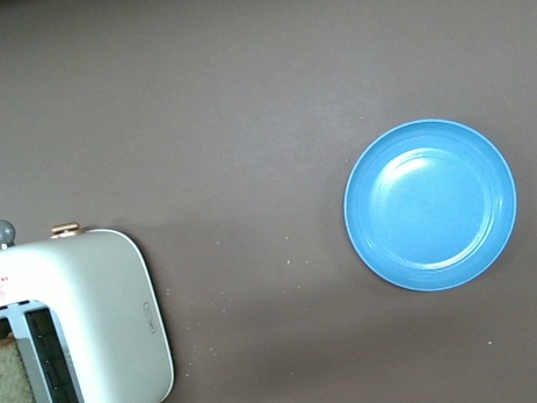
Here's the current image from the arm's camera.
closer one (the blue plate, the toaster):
The toaster
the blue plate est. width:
7.8 in
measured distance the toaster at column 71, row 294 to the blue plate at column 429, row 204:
15.4 in
